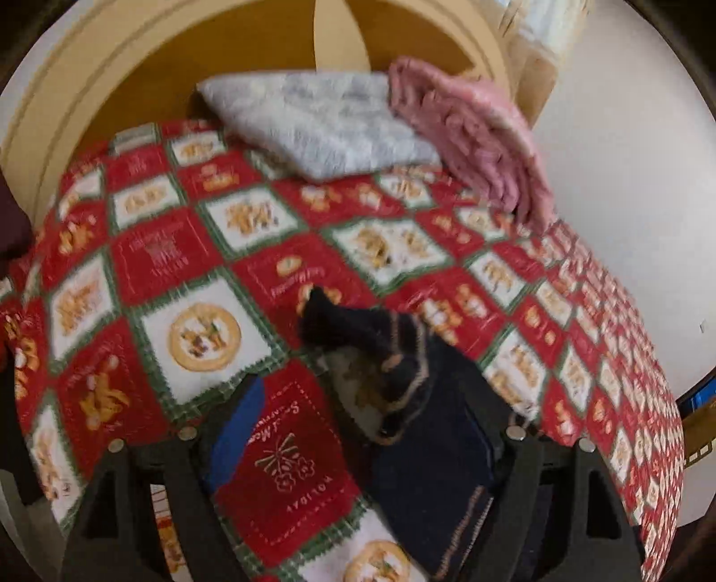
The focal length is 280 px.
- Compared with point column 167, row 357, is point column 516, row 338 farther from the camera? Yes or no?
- yes
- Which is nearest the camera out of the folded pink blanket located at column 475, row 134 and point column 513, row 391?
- That's point column 513, row 391.
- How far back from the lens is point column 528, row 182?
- Roughly 45.1 centimeters from the viewpoint.
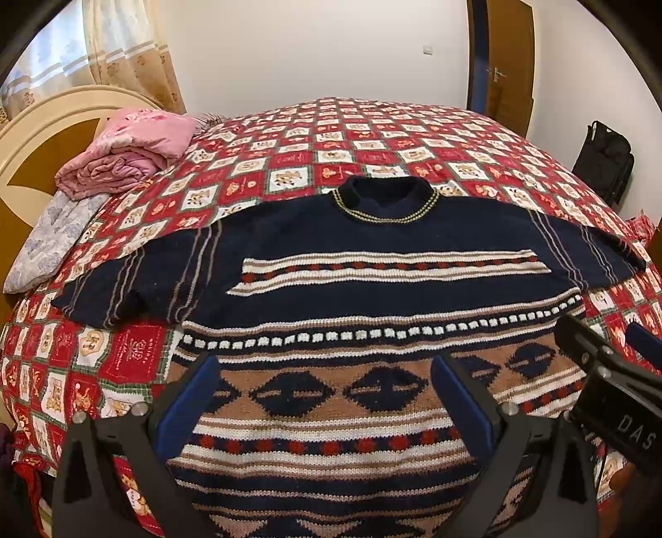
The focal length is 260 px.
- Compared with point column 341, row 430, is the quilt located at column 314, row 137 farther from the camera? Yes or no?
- yes
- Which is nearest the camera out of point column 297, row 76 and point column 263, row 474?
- That's point column 263, row 474.
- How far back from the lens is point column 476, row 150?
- Roughly 52.9 centimeters from the viewpoint.
